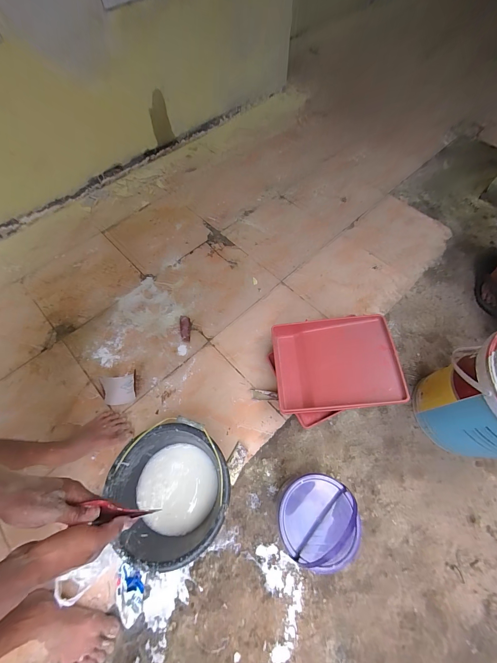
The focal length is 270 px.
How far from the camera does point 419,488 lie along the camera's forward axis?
0.798 metres

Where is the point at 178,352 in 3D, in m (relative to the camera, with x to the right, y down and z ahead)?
(-0.262, 0.077, 0.999)

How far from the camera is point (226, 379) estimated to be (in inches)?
37.44

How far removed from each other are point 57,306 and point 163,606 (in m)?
1.075

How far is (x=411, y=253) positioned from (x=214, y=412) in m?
1.060

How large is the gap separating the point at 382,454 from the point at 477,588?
1.219 ft

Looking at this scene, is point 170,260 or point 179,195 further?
point 179,195

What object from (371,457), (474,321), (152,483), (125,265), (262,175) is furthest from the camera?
(262,175)

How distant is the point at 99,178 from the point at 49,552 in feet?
5.442

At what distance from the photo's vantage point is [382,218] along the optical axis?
124.9cm

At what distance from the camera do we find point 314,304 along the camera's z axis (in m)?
1.095

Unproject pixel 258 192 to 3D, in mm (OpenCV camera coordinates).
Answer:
(50, -707, 1364)

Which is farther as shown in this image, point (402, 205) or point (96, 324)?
point (402, 205)

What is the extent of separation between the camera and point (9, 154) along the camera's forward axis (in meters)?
1.102

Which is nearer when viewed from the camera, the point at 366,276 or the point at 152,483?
the point at 152,483

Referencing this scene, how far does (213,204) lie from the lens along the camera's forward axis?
135.0cm

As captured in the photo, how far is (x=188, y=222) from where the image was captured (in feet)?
4.301

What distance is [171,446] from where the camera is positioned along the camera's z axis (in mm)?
799

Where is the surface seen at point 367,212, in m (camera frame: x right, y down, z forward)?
(0.569, -0.569, 1.277)

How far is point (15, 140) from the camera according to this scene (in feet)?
3.594

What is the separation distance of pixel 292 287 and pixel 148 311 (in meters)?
0.602

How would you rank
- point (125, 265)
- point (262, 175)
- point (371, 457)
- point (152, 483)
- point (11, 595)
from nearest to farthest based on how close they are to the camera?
point (11, 595)
point (152, 483)
point (371, 457)
point (125, 265)
point (262, 175)

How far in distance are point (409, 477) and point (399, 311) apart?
585 millimetres
